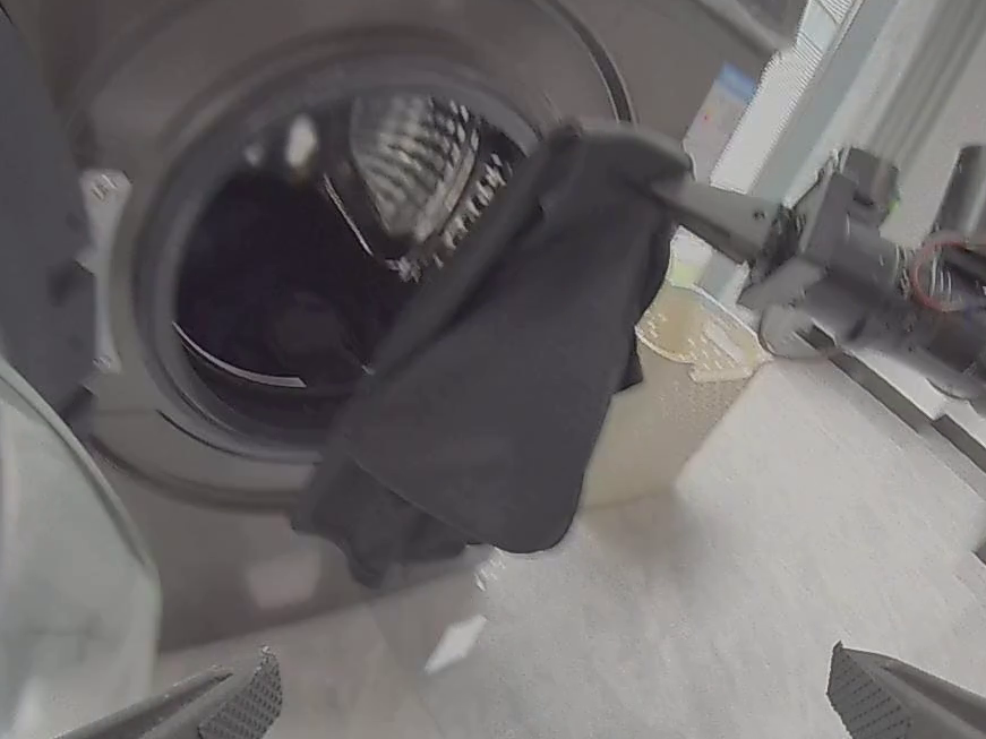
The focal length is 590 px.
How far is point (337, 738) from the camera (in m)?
0.550
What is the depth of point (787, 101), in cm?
192.2
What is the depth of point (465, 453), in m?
0.299
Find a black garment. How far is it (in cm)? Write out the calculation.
Position in the image: (471, 431)
Endpoints: (405, 309), (608, 404)
Apparent size = √((608 − 405)² + (404 − 309)²) = 224 px
Real size ≈ 11.4 cm
Depth = focal length × real size ÷ apparent size = 590 × 11.4 ÷ 224 = 30.0 cm
